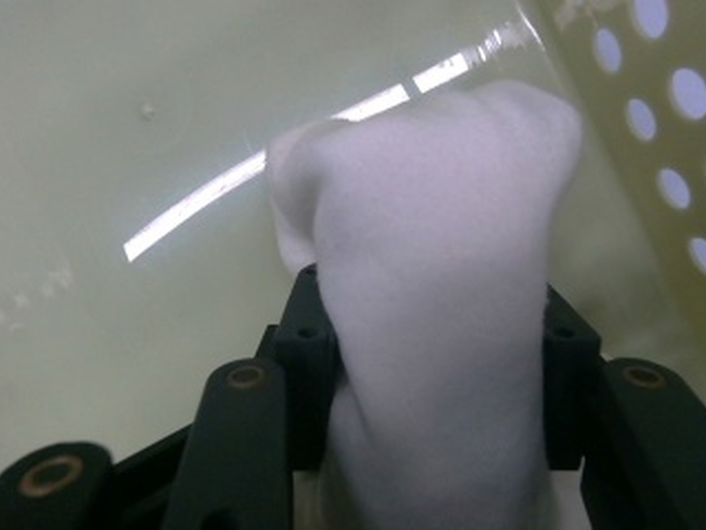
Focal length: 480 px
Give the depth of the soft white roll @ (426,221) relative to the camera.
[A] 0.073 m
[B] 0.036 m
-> A
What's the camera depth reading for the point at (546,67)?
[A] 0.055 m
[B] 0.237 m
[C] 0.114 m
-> C
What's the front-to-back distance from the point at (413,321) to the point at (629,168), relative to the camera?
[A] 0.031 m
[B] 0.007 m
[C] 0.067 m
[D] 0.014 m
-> A
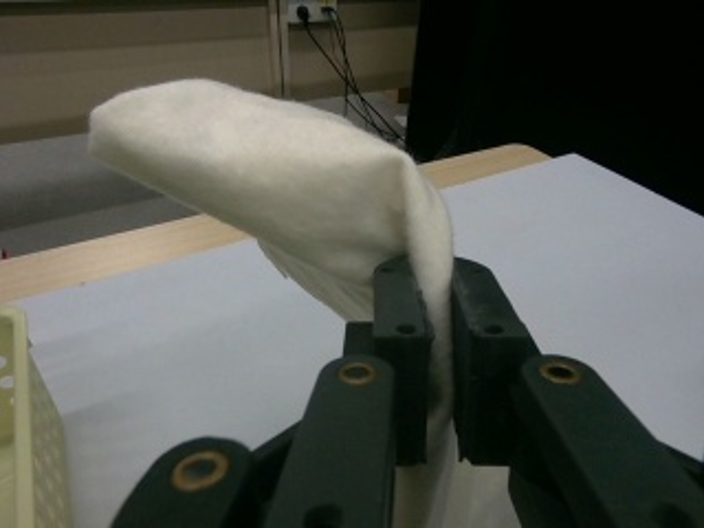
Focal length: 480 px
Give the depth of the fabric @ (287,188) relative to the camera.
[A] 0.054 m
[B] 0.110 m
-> B
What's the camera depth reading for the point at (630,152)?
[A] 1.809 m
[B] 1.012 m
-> B
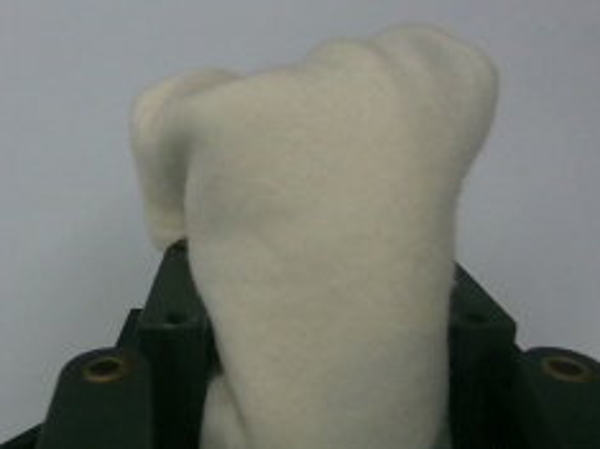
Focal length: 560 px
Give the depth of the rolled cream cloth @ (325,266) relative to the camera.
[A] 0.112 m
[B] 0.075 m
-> B
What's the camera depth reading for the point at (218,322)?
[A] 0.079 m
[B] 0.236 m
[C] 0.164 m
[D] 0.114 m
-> A
